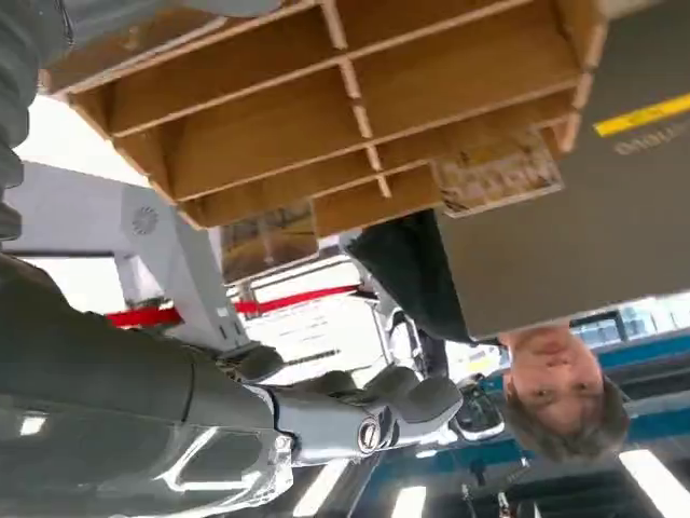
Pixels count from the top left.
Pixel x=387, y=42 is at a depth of 18 cm.
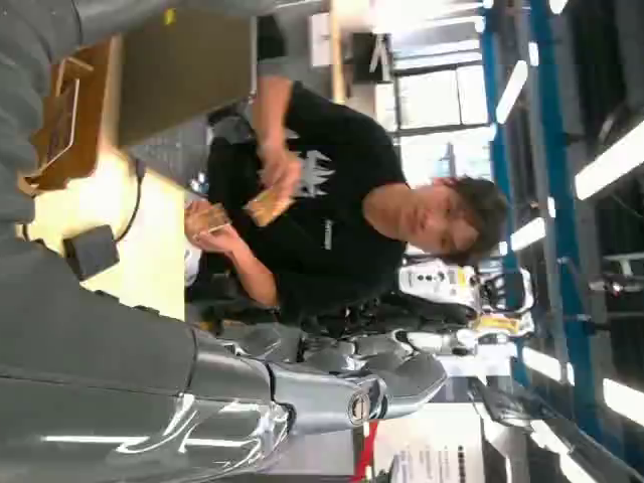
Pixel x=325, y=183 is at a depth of 113 cm.
